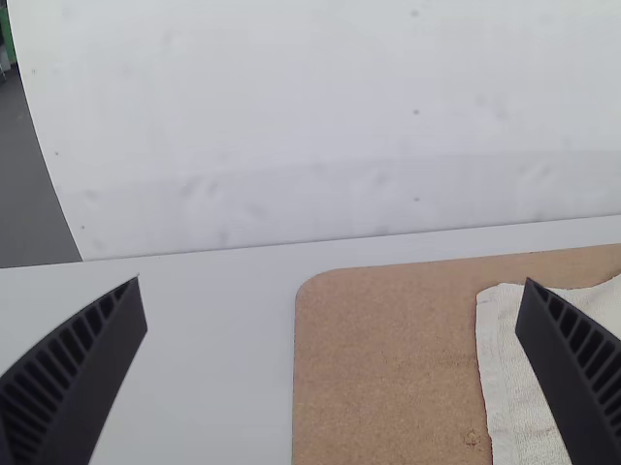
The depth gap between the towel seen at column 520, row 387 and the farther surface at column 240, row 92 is 32.0 centimetres.
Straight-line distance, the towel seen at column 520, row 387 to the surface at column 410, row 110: 45.4 centimetres.
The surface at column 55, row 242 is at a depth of 168.2 centimetres.
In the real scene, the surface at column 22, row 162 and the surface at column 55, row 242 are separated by 89.4 centimetres, point to point.
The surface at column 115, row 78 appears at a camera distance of 63.3 centimetres.
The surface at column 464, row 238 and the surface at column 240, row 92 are 35.9 centimetres apart.
